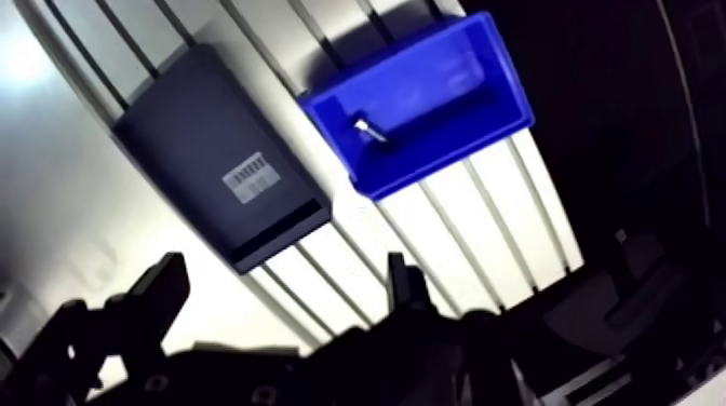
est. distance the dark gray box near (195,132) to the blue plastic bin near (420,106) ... 22.0 centimetres
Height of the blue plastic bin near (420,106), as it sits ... 7.4 centimetres
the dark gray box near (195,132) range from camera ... 37.9 centimetres
